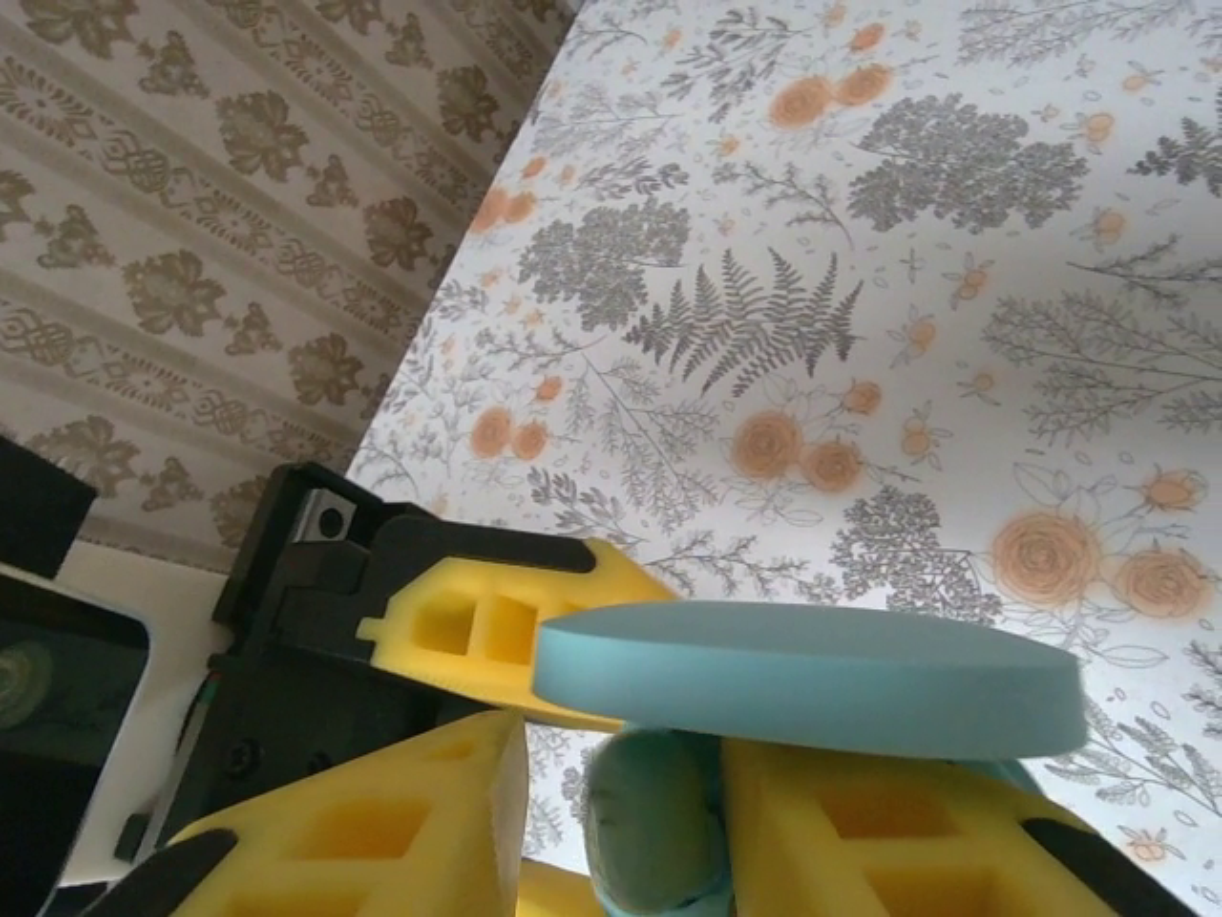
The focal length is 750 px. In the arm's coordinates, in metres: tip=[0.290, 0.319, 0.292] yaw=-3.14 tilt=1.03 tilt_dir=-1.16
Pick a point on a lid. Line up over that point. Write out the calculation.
Lid: at (802, 679)
Where the gripper would land: (626, 742)
Gap right in the picture ≈ 0.031 m
Gap up in the picture ≈ 0.002 m
Picture right, in the arm's axes = (cos(yaw), sin(yaw)) = (cos(-3.14), sin(-3.14)) = (-1.000, -0.002)
Picture up, in the arm's axes = (-sin(yaw), cos(yaw)) = (0.002, -1.000)
Move = gap right × picture right + gap up × picture up = 0.031 × (-1.000, -0.002) + 0.002 × (0.002, -1.000) = (-0.031, -0.002) m
Target = tip + move = (0.290, 0.319) + (-0.031, -0.002) = (0.259, 0.317) m
Length of the move = √((-0.031)² + (-0.002)²) = 0.031 m
Lined up already (within 0.02 m)? 0.031 ≥ 0.02, so no
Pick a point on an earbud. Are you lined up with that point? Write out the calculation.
Earbud: at (659, 822)
Where the gripper would land: (626, 742)
Gap right in the picture ≈ 0.004 m
Gap up in the picture ≈ -0.009 m
Picture right, in the arm's axes = (cos(yaw), sin(yaw)) = (cos(-3.14), sin(-3.14)) = (-1.000, -0.002)
Picture up, in the arm's axes = (-sin(yaw), cos(yaw)) = (0.002, -1.000)
Move = gap right × picture right + gap up × picture up = 0.004 × (-1.000, -0.002) + (-0.009) × (0.002, -1.000) = (-0.004, 0.009) m
Target = tip + move = (0.290, 0.319) + (-0.004, 0.009) = (0.286, 0.328) m
Length of the move = √((-0.004)² + 0.009²) = 0.010 m
Lined up (within 0.02 m)? 0.010 < 0.02, so yes
